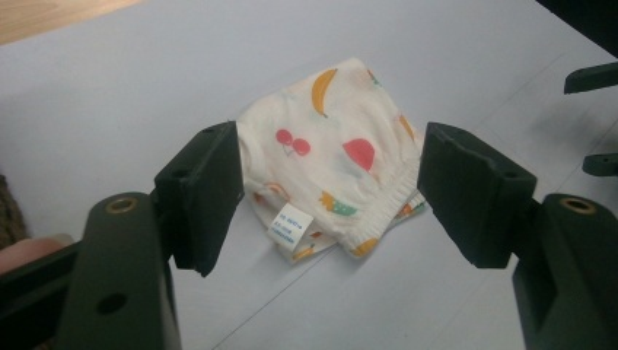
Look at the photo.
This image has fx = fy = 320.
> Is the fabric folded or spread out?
Folded
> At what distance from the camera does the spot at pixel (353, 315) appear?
21.5 cm
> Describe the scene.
A piece of white fabric with a colorful fruit print lies on a pale, smooth surface. Dark gripper jaws are on either side of it, and part of a finger shows at the left edge.
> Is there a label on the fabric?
Yes, a white one
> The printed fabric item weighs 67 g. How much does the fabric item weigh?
67 g
